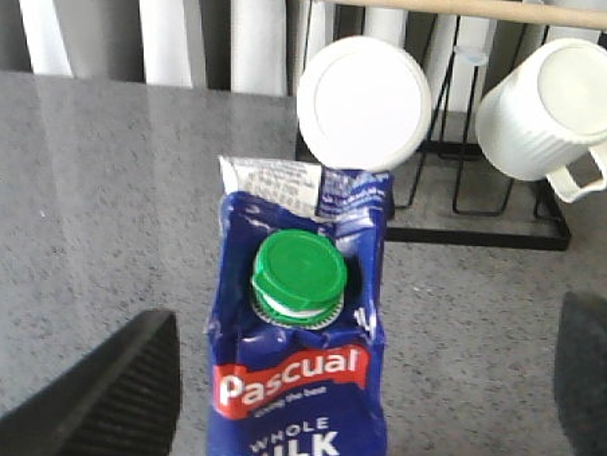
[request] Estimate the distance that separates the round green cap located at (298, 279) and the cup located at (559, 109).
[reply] approx 27.6 cm
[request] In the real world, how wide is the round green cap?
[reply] Around 3.0 cm across.
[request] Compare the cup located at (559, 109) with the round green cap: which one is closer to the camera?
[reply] The round green cap is in front.
